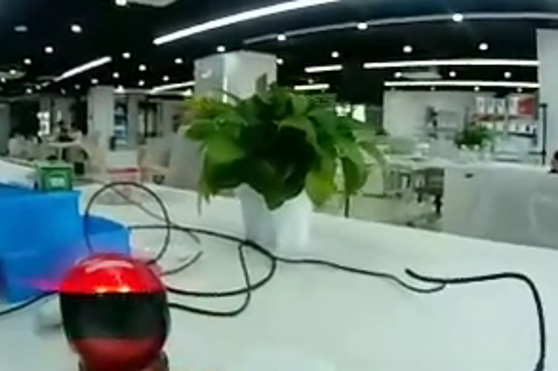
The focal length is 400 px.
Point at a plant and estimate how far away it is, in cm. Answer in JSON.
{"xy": [280, 141], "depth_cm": 67.1}
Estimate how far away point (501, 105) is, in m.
4.578
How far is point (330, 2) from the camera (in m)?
4.412
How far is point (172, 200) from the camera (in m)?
1.254
